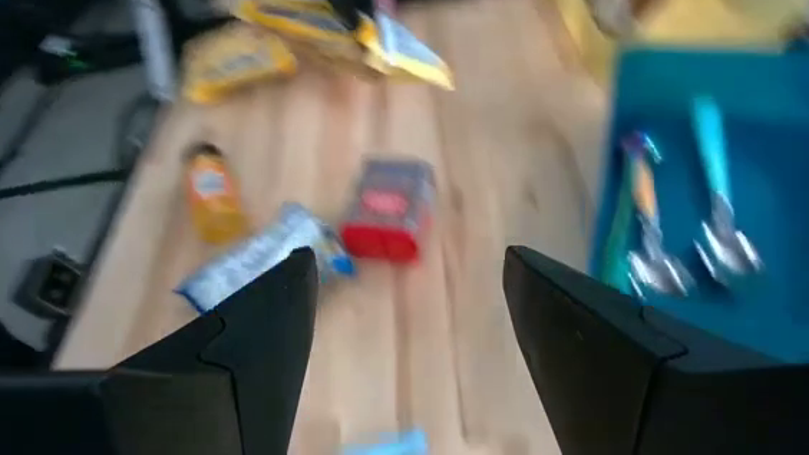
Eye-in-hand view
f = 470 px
**Question:** One statement says the light blue handle at (709, 116) is right of the image centre; another says it is left. Which should be accepted, the second or the first?
**Answer:** The first.

**Question:** To push the light blue handle at (709, 116) off the farther of the photo's left and right edges, which side of it do I poke, right or left?
**Answer:** Right.

